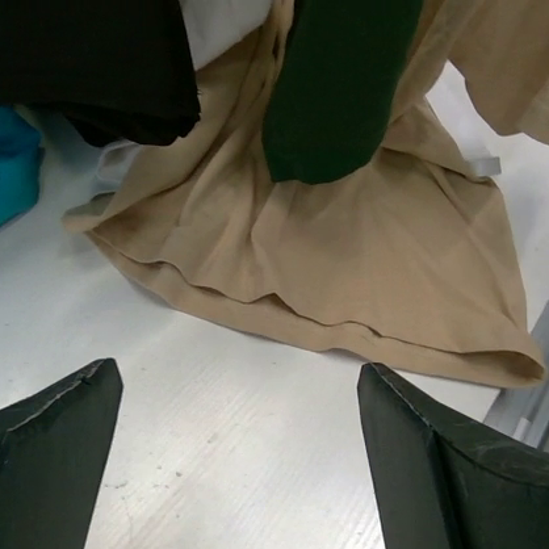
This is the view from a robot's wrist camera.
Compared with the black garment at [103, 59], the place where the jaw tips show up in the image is lower.
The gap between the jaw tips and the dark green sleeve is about 23 cm.
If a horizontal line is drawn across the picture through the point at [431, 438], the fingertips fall above it.
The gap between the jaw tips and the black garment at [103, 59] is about 16 cm.
